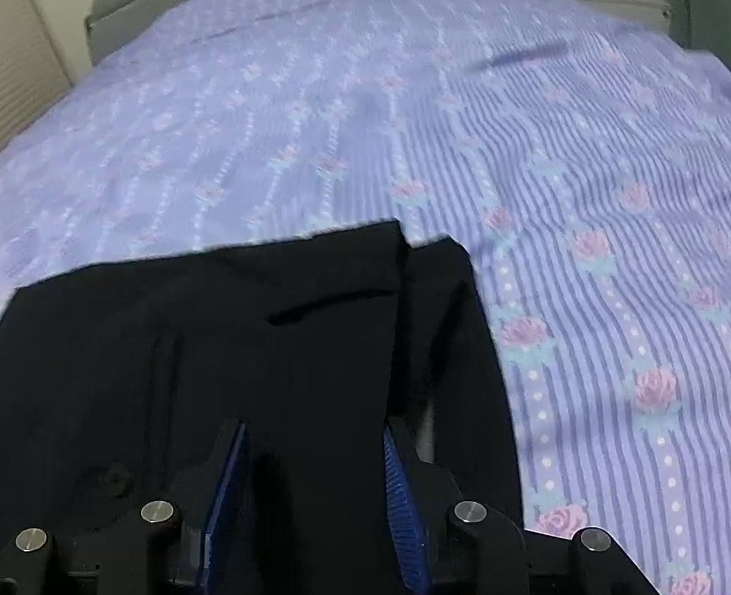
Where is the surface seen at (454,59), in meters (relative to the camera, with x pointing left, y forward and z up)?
(-0.102, 0.414, 0.255)

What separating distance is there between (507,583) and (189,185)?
364 millimetres

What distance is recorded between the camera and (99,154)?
0.471 meters

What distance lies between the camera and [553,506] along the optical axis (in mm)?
134

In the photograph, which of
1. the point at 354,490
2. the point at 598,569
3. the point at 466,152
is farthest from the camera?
the point at 466,152

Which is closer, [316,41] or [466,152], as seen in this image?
[466,152]

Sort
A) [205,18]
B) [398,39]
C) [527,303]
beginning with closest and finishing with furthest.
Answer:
[527,303] → [398,39] → [205,18]

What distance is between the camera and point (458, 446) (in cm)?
14.3

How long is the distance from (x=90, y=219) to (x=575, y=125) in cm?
43.2

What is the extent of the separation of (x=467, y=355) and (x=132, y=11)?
1.953 metres

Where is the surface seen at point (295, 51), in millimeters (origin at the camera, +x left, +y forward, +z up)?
(91, 544, 350)

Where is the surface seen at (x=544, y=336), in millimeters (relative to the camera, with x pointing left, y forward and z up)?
(-80, 182, -16)

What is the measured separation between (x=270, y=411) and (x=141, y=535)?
3.22 inches

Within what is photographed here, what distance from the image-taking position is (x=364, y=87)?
15.91 inches

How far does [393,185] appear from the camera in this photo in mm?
278

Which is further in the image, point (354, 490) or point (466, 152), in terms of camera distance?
point (466, 152)

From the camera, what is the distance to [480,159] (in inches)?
11.08

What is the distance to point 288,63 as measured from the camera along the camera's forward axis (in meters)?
0.510

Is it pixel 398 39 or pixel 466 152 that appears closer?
pixel 466 152

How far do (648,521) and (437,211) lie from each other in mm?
196

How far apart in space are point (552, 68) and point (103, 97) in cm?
86.9

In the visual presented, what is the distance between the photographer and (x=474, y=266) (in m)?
0.216

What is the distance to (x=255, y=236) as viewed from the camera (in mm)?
272
